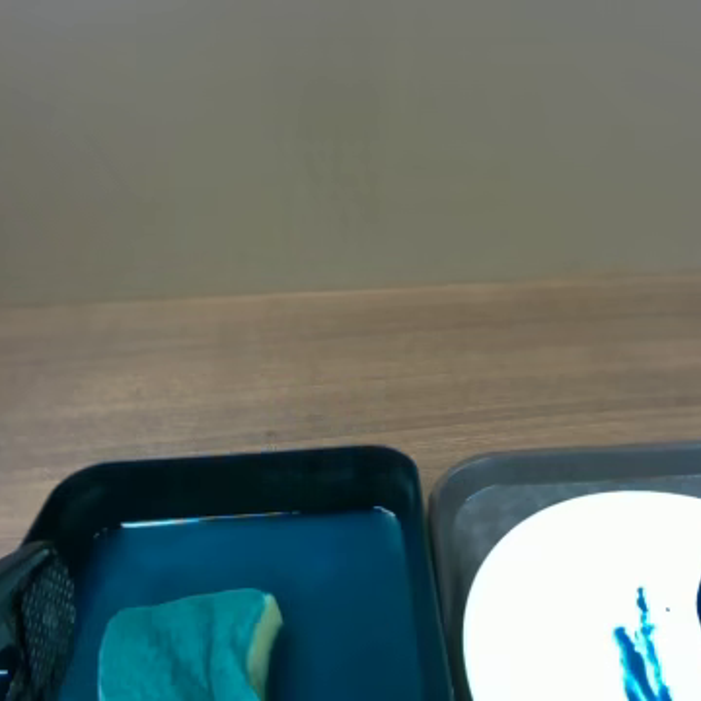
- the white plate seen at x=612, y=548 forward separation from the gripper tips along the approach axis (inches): 6.3
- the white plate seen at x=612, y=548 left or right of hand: right
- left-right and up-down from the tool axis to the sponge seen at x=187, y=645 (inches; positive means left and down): 3.0, 5.4
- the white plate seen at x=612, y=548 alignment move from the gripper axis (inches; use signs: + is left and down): -4.3, 5.7
